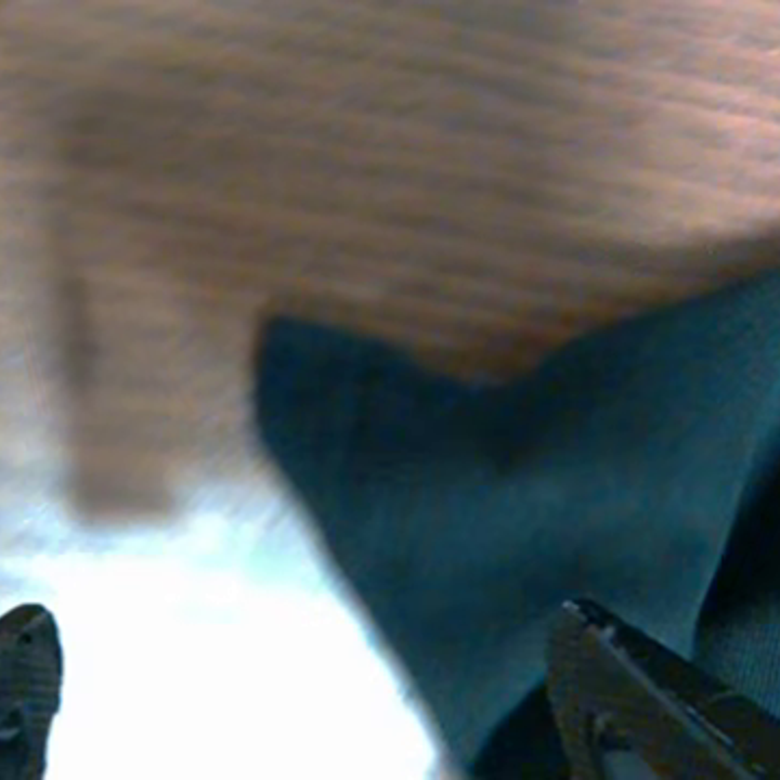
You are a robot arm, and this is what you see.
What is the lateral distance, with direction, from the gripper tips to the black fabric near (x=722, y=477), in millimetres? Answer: The left/right gap between the gripper fingers and the black fabric measures 83 millimetres right.
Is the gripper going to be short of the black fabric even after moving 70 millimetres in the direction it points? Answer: No
